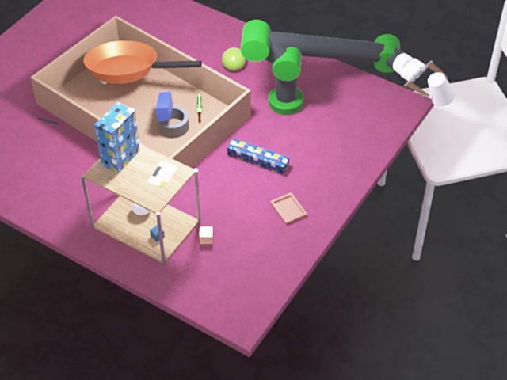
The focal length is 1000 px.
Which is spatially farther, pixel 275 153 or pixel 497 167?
pixel 497 167

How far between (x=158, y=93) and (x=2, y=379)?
110.4 cm

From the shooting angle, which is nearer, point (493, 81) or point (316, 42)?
point (316, 42)

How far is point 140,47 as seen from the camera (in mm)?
3395

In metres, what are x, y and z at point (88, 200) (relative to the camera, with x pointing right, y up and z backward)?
(-0.480, -0.031, -2.912)

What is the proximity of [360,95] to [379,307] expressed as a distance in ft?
2.54

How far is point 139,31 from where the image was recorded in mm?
3419

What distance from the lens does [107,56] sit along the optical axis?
339.8cm

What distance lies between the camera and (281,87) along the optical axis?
326.2cm

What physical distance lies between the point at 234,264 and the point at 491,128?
1.17m

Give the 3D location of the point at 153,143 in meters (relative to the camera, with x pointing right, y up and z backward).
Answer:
(-0.323, 0.150, -3.235)

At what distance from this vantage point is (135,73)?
10.610 feet

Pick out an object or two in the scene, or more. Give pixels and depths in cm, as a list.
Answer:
- pan [127,62]: 337.1 cm

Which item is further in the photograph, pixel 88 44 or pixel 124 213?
pixel 88 44

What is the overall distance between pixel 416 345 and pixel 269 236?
0.82 meters

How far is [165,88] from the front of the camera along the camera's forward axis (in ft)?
11.17

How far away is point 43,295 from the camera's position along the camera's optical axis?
3628 millimetres

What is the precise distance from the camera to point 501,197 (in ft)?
12.88
